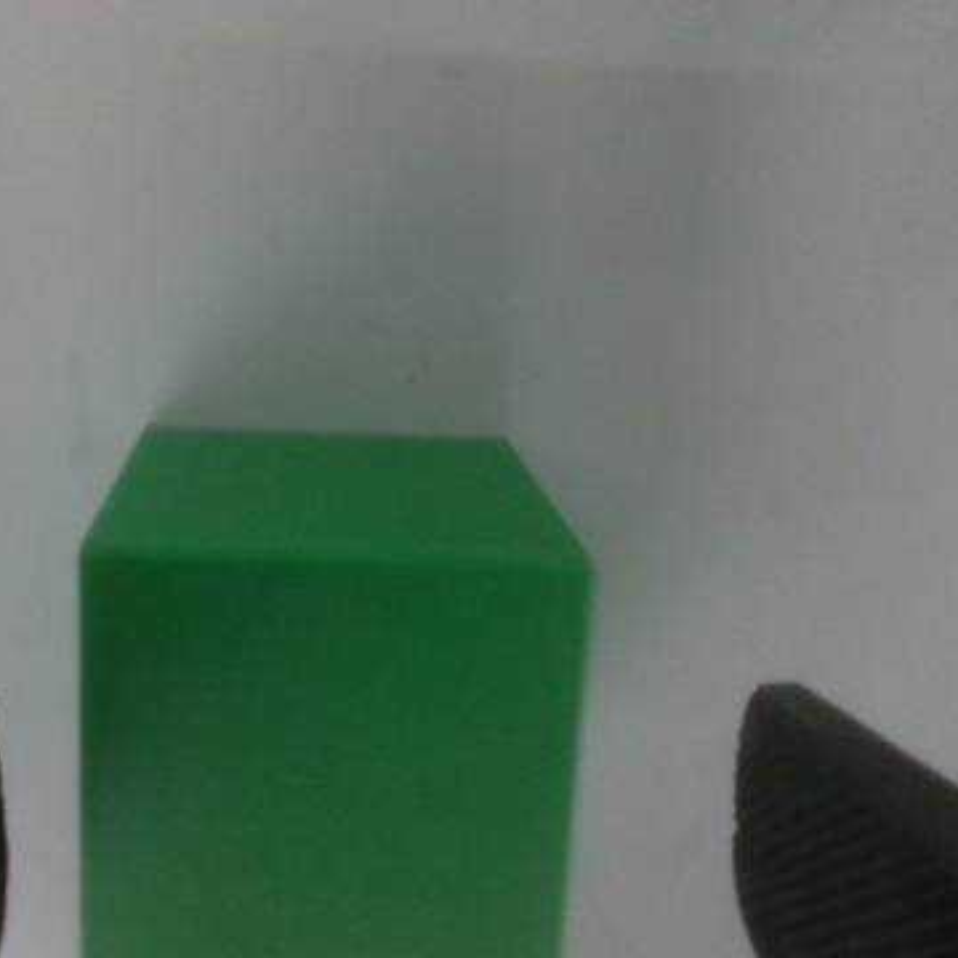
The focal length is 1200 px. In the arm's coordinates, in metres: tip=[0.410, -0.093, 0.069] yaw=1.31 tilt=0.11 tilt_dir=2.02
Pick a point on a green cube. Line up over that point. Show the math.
Green cube: pixel (336, 581)
Going straight down, the gripper lands at: (361, 768)
Gap right in the picture ≈ -0.002 m
Gap up in the picture ≈ 0.020 m
Picture right, in the arm's axes = (cos(yaw), sin(yaw)) = (cos(1.31), sin(1.31)) = (0.258, 0.966)
Picture up, in the arm's axes = (-sin(yaw), cos(yaw)) = (-0.966, 0.258)
Move = gap right · picture right + gap up · picture up = -0.002 · (0.258, 0.966) + 0.020 · (-0.966, 0.258) = (-0.020, 0.003) m
New position = tip + move = (0.410, -0.093) + (-0.020, 0.003) = (0.390, -0.090) m
Distance to move = √((-0.020)² + 0.003²) = 0.02022 m
Lined up to begin with (within 0.02 m)? 0.02022 ≥ 0.02, so no
